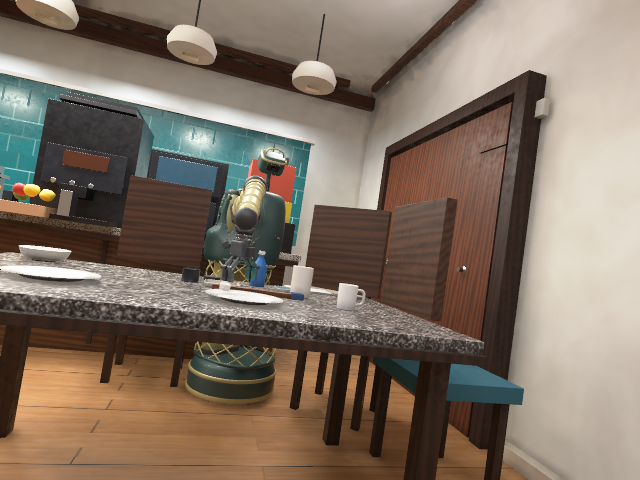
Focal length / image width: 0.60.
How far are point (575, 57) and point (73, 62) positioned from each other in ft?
15.773

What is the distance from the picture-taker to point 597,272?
6.101 ft

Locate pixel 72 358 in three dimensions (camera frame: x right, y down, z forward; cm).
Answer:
(-170.1, 81.4, 271.0)

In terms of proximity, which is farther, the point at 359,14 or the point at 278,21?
the point at 278,21

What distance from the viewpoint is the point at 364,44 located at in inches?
161.93

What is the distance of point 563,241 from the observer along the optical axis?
206.8cm

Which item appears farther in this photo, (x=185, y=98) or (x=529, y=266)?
(x=185, y=98)

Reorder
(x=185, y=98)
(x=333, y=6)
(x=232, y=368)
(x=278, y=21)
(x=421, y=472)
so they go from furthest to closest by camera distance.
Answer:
(x=185, y=98) > (x=278, y=21) > (x=333, y=6) > (x=232, y=368) > (x=421, y=472)

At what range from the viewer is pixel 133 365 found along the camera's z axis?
2754 mm

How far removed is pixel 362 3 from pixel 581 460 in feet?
11.815

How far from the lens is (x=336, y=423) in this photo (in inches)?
79.62

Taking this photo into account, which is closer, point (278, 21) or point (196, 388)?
point (196, 388)

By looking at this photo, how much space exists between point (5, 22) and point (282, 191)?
12.283 feet

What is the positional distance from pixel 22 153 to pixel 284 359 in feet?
10.562

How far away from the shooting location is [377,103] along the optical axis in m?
5.132

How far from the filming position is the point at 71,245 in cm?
287.8

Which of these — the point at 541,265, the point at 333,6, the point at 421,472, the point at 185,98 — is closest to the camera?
the point at 421,472

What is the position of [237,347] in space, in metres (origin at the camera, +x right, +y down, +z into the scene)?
(-0.565, 0.736, 2.700)

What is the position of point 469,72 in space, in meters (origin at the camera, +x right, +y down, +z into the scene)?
(1.202, -1.347, 3.171)

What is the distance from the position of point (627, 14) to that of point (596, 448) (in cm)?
204.2

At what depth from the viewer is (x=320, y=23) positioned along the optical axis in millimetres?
3860

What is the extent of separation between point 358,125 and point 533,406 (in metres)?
4.033

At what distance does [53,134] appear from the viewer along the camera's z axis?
2.849 metres
